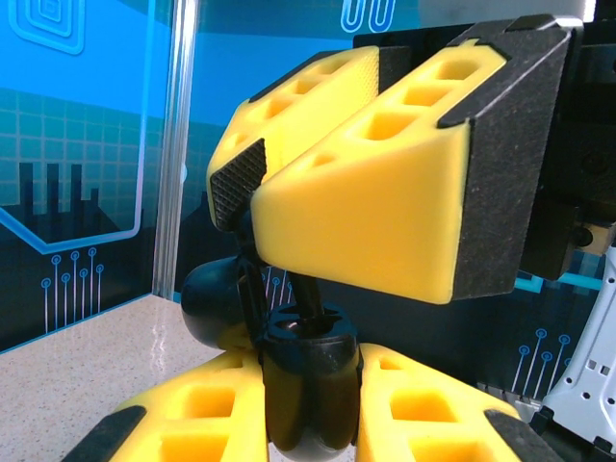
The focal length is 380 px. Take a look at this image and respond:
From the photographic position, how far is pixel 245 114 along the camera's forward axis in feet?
0.319

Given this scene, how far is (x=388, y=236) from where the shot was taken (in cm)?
6.7

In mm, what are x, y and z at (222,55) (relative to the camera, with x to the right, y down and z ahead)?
(-182, -374, 797)

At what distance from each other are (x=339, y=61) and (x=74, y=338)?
725 millimetres

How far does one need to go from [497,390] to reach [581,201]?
716mm

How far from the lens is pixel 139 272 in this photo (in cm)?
86.3

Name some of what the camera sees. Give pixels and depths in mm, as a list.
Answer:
- small black charging case (313, 395): 70 mm
- black earbud (310, 297): 78 mm

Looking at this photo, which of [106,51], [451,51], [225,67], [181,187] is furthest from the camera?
[181,187]

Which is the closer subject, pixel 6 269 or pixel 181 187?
pixel 6 269

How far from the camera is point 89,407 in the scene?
49.8cm

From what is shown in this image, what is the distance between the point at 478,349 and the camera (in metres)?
0.698

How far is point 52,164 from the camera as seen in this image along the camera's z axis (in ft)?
2.042

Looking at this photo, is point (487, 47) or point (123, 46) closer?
point (487, 47)

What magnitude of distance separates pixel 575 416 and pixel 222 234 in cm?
70.0

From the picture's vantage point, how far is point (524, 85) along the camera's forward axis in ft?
0.216

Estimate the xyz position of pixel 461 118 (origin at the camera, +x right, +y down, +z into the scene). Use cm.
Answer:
(2.5, -1.8, 6.1)

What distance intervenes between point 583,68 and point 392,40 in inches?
2.20

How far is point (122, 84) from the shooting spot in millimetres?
714
